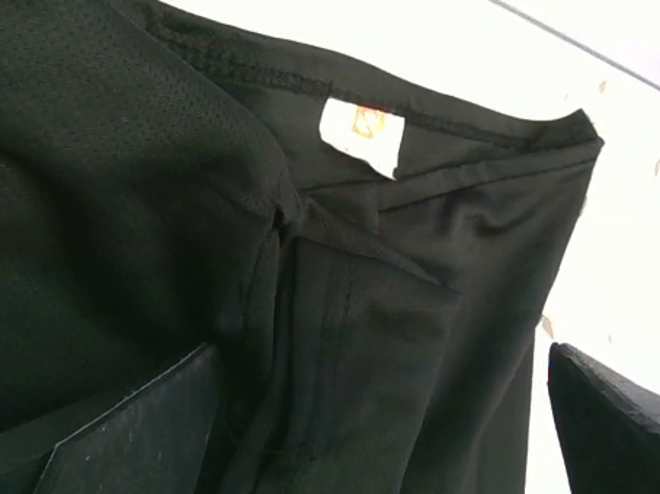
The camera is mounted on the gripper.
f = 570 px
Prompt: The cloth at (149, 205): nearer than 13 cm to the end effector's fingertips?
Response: yes

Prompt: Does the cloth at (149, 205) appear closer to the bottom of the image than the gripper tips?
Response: no

